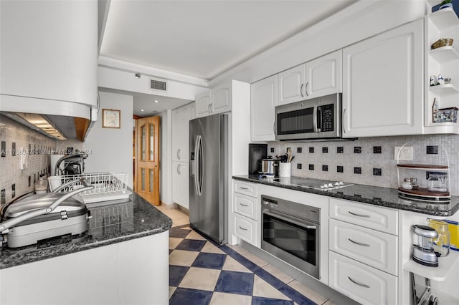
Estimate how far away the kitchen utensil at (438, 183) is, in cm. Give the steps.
Edge pixels: (427, 182), (447, 182)
Actual size ≈ 13.9 cm
Size in the image = 447 − 427 = 20 px
Focal length ≈ 230 px
Depth = focal length × actual size / size in the image = 230 × 13.9 / 20 = 159.8 cm
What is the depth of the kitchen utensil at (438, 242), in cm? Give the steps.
Edge pixels: (436, 219), (444, 256)
Actual size ≈ 26.7 cm
Size in the image = √((444 − 436)² + (256 − 219)²) = 38 px
Depth = focal length × actual size / size in the image = 230 × 26.7 / 38 = 161.6 cm
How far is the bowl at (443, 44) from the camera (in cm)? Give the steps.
Edge pixels: (431, 45), (453, 41)
Actual size ≈ 15.4 cm
Size in the image = √((453 − 431)² + (45 − 41)²) = 22 px
Depth = focal length × actual size / size in the image = 230 × 15.4 / 22 = 161.0 cm
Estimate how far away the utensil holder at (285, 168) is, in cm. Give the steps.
Edge pixels: (285, 162), (285, 177)
Actual size ≈ 18.5 cm
Size in the image = 177 − 162 = 15 px
Depth = focal length × actual size / size in the image = 230 × 18.5 / 15 = 283.7 cm
